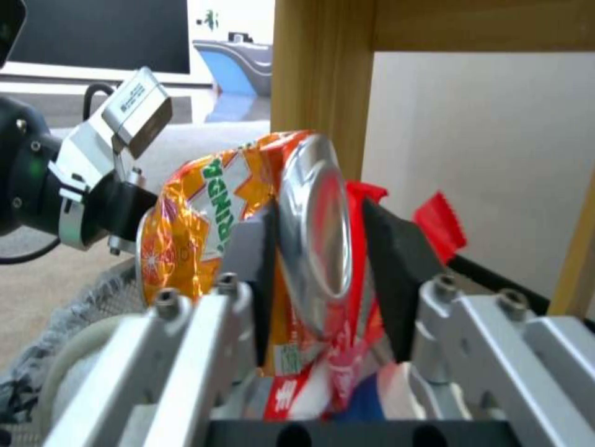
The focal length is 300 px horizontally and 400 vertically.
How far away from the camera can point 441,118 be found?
1.138 metres

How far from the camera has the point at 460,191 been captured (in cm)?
111.4

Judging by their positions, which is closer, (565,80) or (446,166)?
(565,80)

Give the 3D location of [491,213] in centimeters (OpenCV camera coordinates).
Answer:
(67.9, -2.9, 104.0)

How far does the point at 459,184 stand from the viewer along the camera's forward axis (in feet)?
3.656

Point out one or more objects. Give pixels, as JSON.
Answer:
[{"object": "crushed orange can", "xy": [310, 230]}]

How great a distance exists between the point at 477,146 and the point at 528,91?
186 mm

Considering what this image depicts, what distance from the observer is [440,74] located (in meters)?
1.118

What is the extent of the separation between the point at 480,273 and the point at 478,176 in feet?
0.864

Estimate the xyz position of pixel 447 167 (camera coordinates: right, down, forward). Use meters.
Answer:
(0.571, -0.162, 1.141)

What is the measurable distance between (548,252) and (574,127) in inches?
11.23

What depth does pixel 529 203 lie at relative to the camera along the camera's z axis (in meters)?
0.948

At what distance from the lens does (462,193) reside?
3.641 ft

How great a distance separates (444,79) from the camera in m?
1.109

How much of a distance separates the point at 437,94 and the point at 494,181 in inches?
12.70

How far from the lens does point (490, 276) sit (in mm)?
1054
